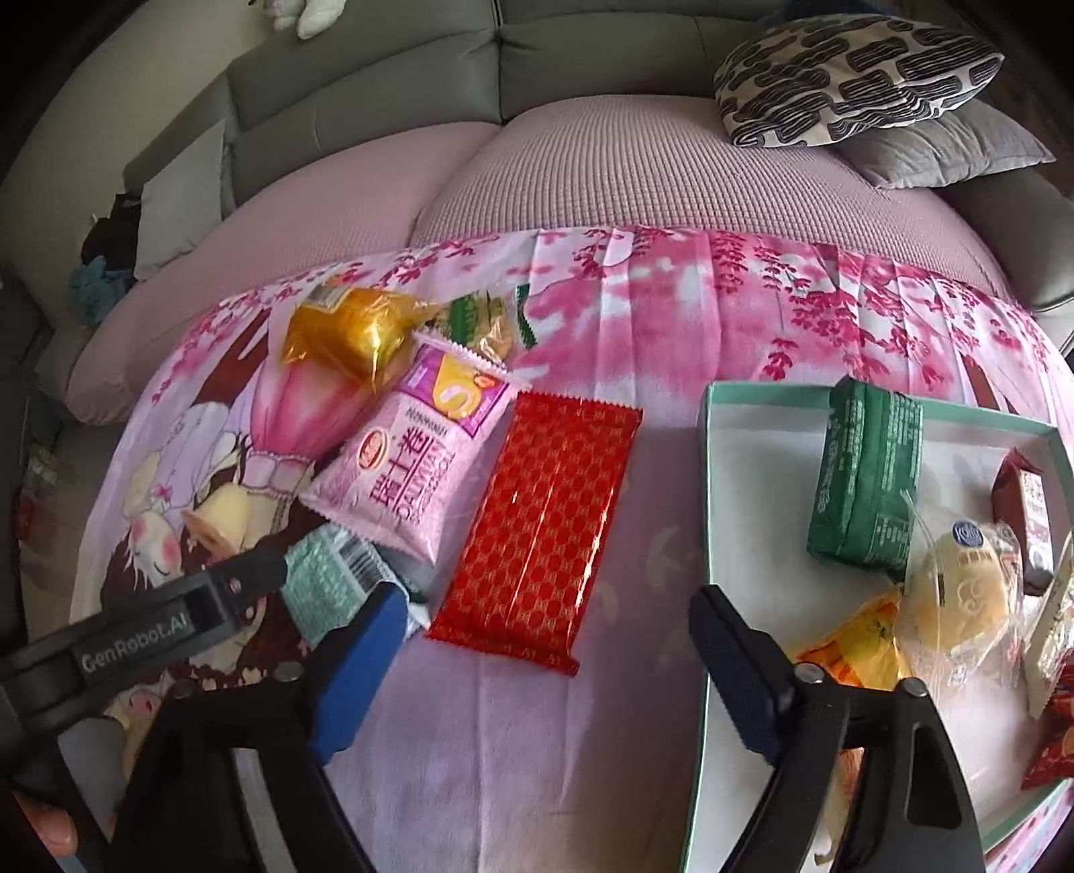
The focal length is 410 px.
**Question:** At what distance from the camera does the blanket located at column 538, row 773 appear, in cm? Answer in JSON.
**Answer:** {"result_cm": 12.6}

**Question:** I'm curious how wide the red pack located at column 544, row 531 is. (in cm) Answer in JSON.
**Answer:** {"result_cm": 5.4}

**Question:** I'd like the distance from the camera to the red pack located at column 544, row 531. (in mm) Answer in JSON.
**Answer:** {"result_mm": 160}

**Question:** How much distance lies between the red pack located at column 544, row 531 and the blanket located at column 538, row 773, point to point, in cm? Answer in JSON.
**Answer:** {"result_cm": 9.6}

